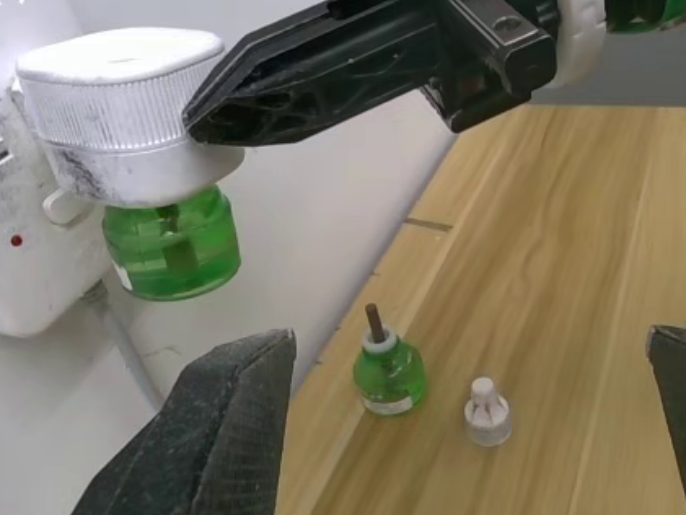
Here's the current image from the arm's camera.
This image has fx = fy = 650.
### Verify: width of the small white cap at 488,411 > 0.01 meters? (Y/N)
Y.

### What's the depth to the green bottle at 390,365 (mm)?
From the viewpoint of this photo, the green bottle at 390,365 is 388 millimeters away.

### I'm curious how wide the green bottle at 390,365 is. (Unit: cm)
To grasp the green bottle at 390,365, the gripper must open about 3.9 centimeters.

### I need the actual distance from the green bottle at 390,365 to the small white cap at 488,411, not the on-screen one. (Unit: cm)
A string stretched from the green bottle at 390,365 to the small white cap at 488,411 would measure 6.5 centimeters.

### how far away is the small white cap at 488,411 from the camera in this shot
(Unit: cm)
Looking through the camera, the small white cap at 488,411 is about 36.5 centimeters away.

